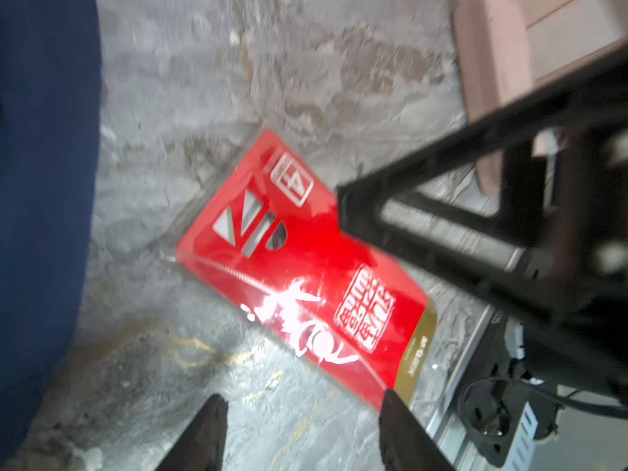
> Depth reading at pixel 142,330?
Roughly 11.7 cm.
> Straight-line distance, pixel 370,388 to pixel 147,305?
~12.7 cm
> Tell me the distance from the viewpoint to pixel 350,191.
10.0 cm or so.
> Estimate depth: pixel 298,32.
Its depth is about 17.4 cm.
> How far is pixel 425,437 away from pixel 142,330?
It comes to 10.7 cm.
> i need the depth for pixel 370,388
Roughly 17.2 cm from the viewpoint.
> I'm trying to tell which is farther from the camera, pixel 425,437 or pixel 147,305.
Farther: pixel 147,305
> What distance separates pixel 169,110 from the camera?
Depth: 13.0 cm.
